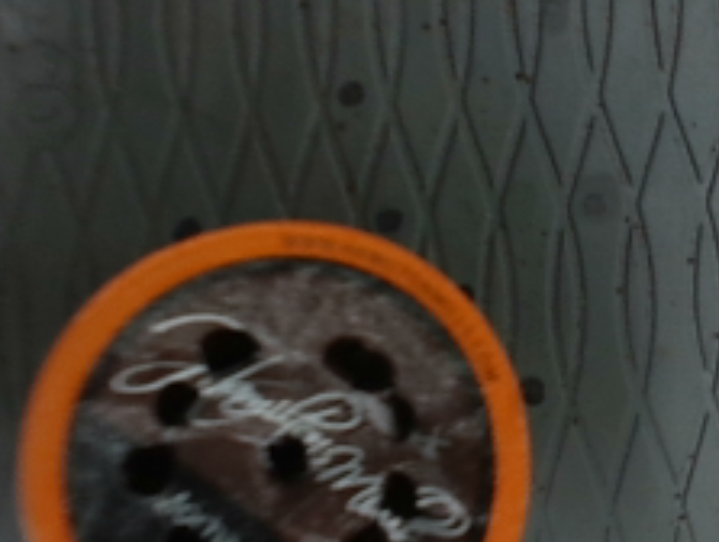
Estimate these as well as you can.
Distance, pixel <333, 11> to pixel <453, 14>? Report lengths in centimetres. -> Roughly 1.7 centimetres.
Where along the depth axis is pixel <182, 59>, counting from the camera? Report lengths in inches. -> Roughly 5.6 inches.
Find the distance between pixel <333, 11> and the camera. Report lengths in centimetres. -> Roughly 14.2 centimetres.
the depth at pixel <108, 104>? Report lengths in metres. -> Roughly 0.143 metres.
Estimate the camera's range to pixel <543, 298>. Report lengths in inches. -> Roughly 5.6 inches.
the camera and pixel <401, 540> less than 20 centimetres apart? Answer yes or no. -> Yes.
